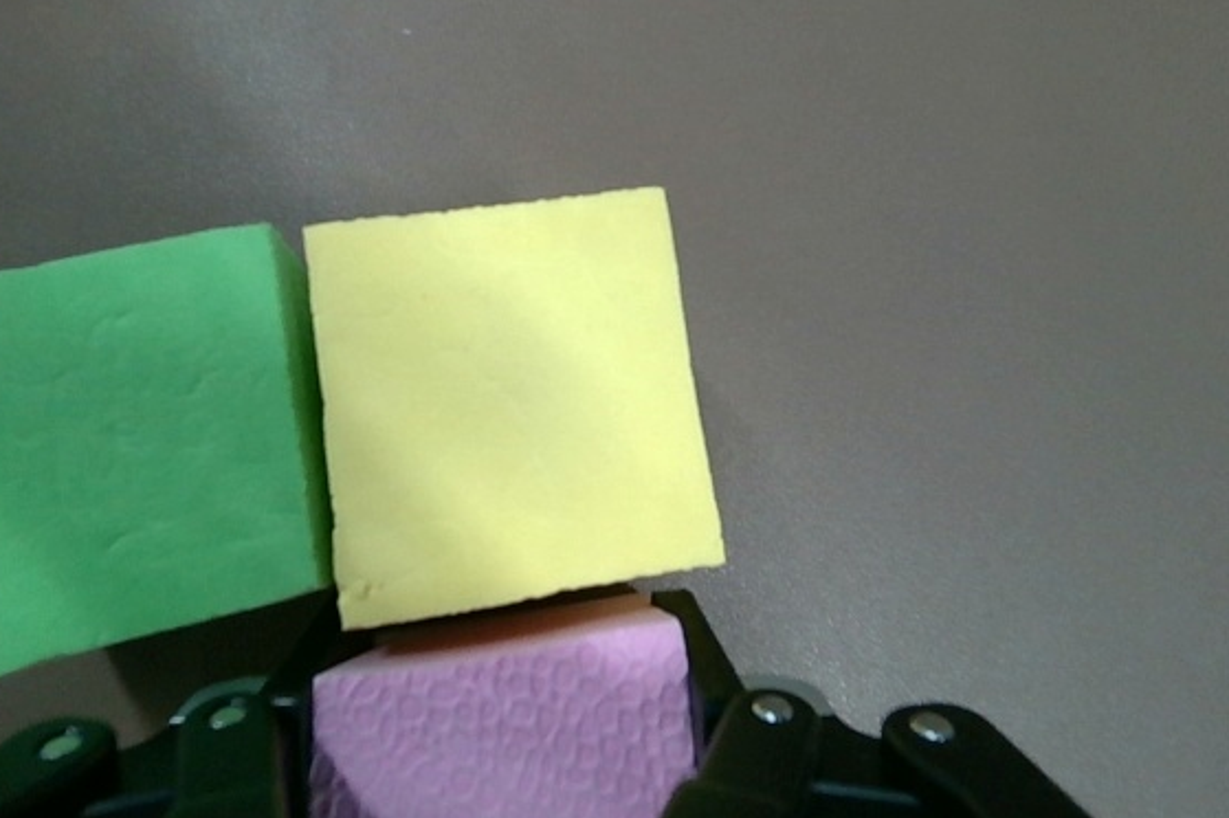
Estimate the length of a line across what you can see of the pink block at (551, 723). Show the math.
True size ≈ 5.5 cm
Edge pixels: (313, 723), (691, 723)
Size in the image = 691 - 313 = 378 px
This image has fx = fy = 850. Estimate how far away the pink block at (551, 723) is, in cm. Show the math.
Depth = focal length * true size / size in the image = 850 * 5.5 / 378 = 12.4 cm
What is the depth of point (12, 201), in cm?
19.2
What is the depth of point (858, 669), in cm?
18.6
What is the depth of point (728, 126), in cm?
21.0
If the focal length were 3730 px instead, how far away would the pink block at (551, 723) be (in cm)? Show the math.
Depth = focal length * true size / size in the image = 3730 * 5.5 / 378 = 54.3 cm
